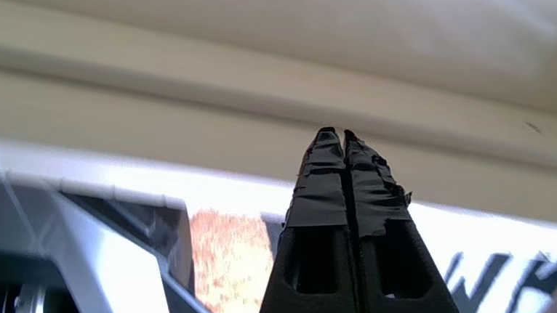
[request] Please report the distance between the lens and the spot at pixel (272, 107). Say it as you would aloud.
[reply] Twenty-five centimetres
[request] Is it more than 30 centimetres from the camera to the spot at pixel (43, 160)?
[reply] No
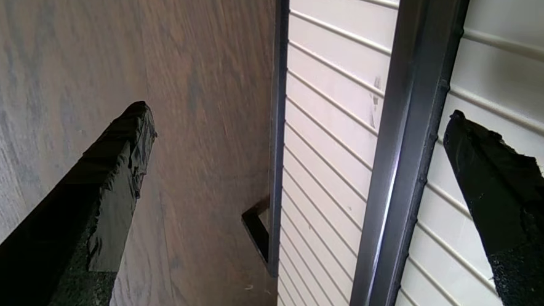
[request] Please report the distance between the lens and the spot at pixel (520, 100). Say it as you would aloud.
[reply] Thirteen centimetres
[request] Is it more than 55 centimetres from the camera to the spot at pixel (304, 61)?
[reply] No
